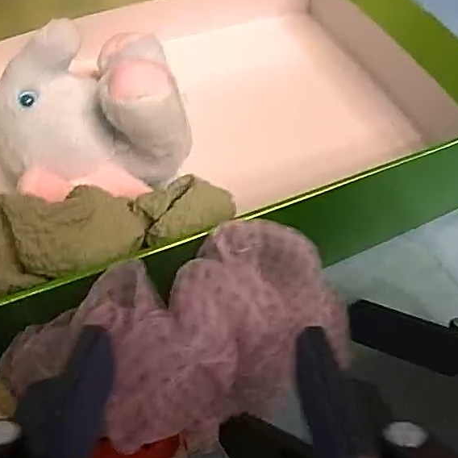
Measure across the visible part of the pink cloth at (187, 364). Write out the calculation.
Actual size ≈ 5.2 cm
Endpoints: (127, 262), (221, 421)
Size in the image = √((221 - 127)² + (421 - 262)²) = 185 px
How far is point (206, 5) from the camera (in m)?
0.315
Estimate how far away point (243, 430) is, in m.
0.127
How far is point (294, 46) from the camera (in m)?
0.329
